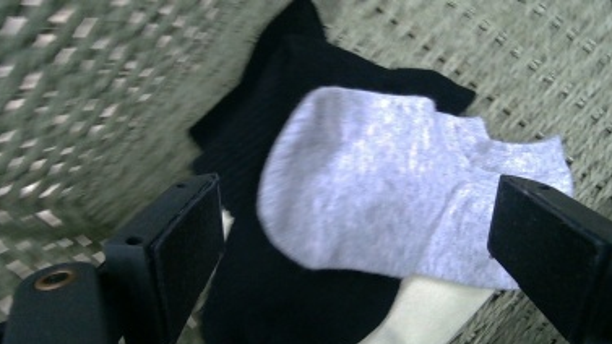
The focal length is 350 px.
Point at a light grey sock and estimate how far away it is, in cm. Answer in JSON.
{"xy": [377, 190], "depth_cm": 14.9}
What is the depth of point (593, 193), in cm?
17.3
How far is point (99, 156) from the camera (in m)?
0.18
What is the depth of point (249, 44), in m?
0.18
